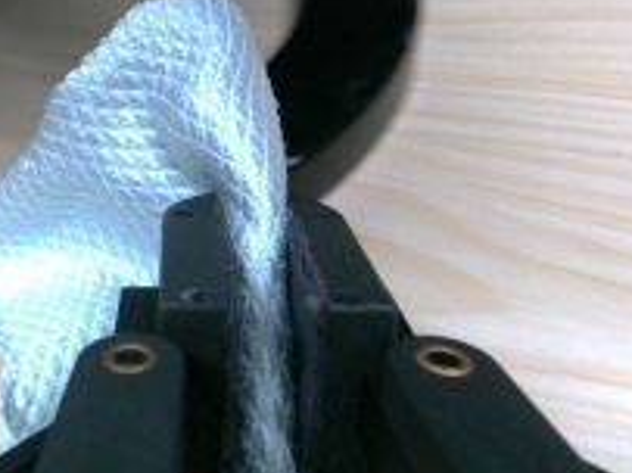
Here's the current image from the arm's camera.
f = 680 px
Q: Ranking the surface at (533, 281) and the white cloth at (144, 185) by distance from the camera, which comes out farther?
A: the surface at (533, 281)
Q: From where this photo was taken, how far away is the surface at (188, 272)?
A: roughly 0.080 m
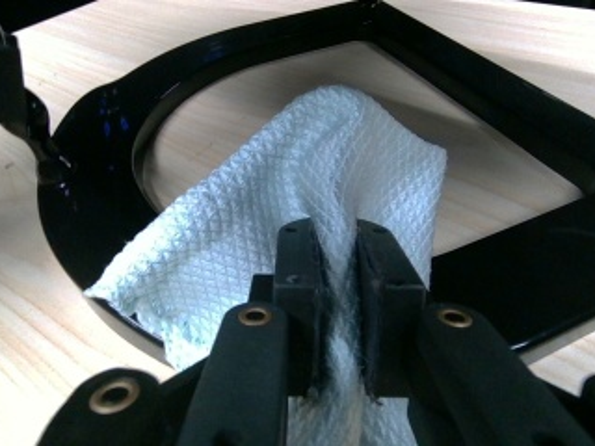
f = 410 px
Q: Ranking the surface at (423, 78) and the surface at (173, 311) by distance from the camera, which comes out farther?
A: the surface at (423, 78)
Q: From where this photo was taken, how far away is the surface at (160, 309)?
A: roughly 0.104 m
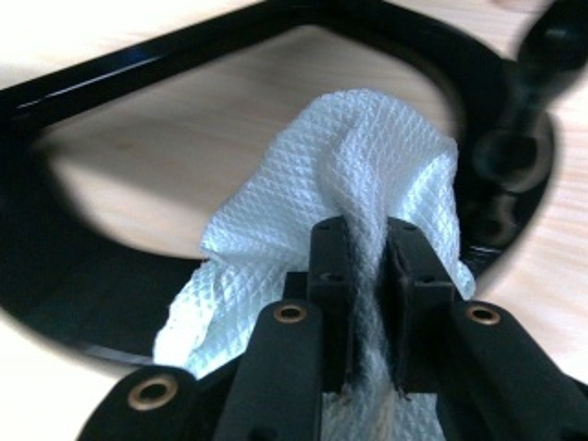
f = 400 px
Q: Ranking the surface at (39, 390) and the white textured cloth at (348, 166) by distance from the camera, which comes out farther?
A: the surface at (39, 390)
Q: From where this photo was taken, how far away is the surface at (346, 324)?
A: roughly 0.074 m
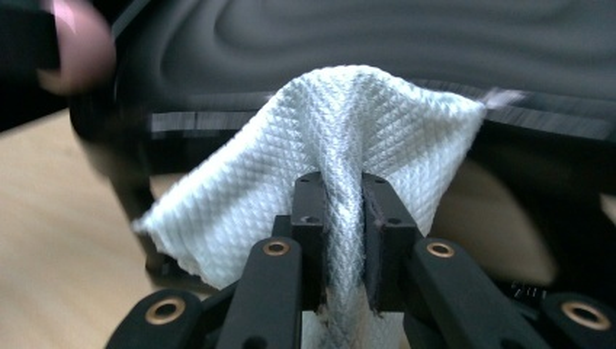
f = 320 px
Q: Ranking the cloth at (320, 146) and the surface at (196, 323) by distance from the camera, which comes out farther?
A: the cloth at (320, 146)
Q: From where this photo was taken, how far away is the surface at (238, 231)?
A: roughly 0.096 m
